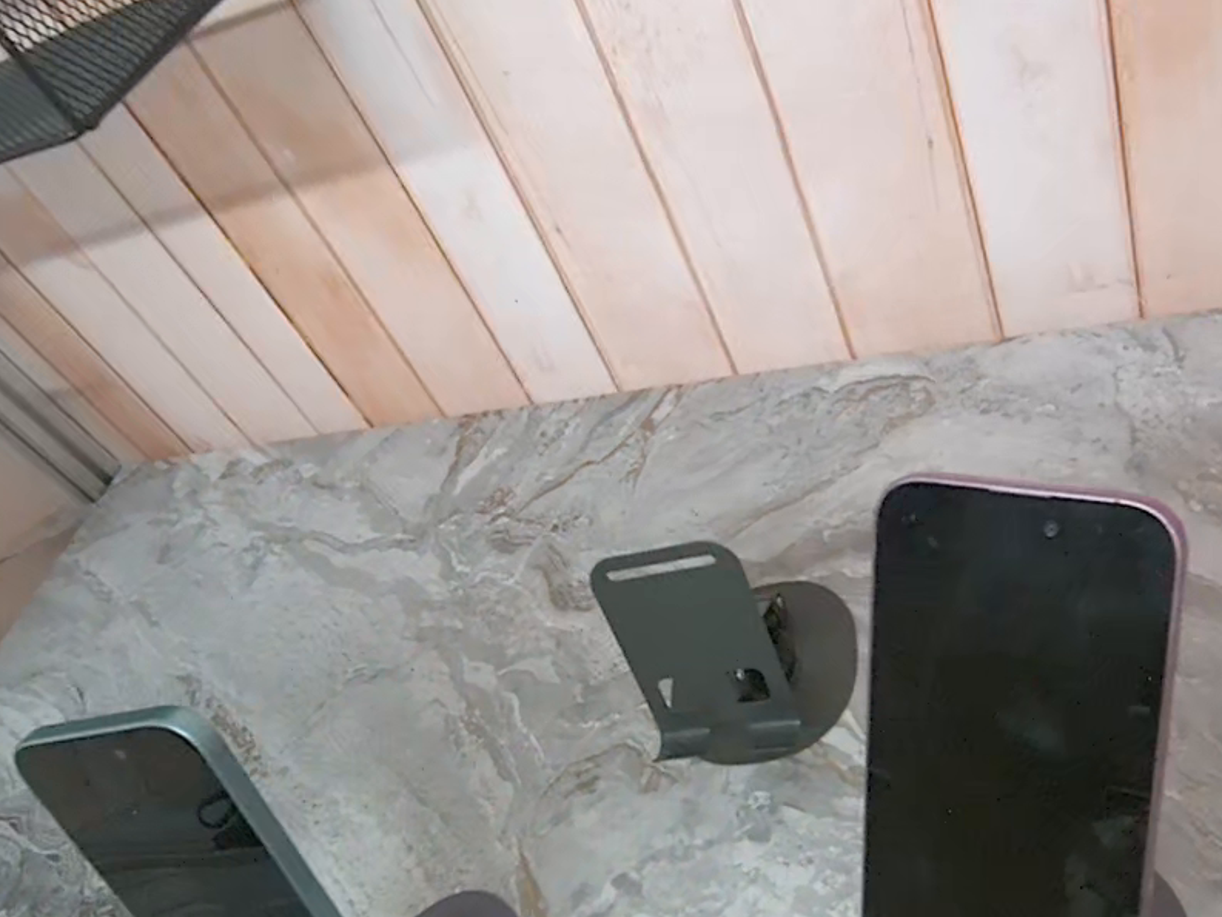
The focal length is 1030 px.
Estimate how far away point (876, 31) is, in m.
0.422
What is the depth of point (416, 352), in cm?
63.9
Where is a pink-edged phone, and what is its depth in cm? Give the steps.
Location: (1020, 791)
Opposite edges: (866, 793), (1155, 803)
Apparent size = √((1155 - 866)² + (803 - 793)²) = 289 px
Physical size ≈ 7.0 cm
Depth = focal length × physical size / apparent size = 1030 × 7.0 / 289 = 24.9 cm
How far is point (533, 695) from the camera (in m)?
0.480
